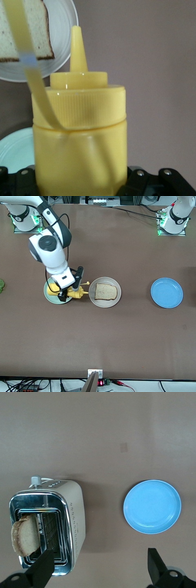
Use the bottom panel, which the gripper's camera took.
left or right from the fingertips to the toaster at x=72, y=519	left
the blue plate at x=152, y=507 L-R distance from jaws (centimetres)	right by 15.3
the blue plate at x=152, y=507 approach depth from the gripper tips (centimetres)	39.6
